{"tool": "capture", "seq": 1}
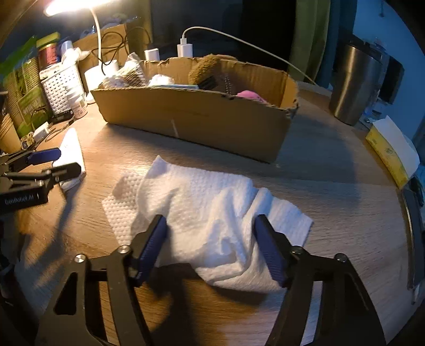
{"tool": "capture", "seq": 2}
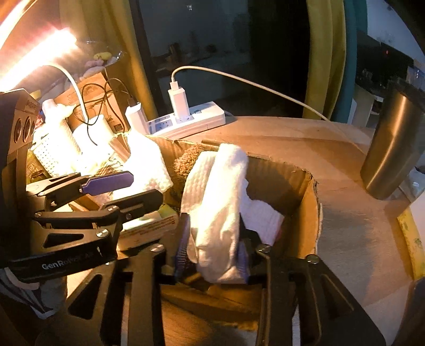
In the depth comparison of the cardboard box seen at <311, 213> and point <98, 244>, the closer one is point <98, 244>.
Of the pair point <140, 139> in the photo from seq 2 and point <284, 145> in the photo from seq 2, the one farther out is point <284, 145> in the photo from seq 2.
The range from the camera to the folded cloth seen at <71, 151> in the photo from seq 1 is 16.4 cm.
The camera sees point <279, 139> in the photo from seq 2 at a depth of 26.3 cm.
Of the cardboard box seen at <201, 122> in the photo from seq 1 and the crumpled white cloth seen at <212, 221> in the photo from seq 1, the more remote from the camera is the cardboard box.
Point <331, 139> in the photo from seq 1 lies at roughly 19.3 cm from the camera.
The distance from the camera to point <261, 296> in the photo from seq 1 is 8.8 cm.
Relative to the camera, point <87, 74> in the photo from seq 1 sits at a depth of 25.9 cm.
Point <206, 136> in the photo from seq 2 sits 29.7 cm from the camera.
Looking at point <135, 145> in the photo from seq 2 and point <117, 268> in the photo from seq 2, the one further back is point <135, 145> in the photo from seq 2.
